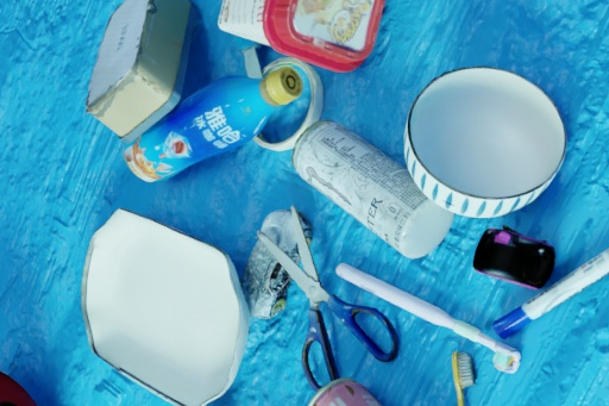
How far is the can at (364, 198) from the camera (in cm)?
91.2
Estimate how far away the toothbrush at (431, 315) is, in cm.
88.9
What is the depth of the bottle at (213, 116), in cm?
103.0
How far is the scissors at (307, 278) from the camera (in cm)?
94.3
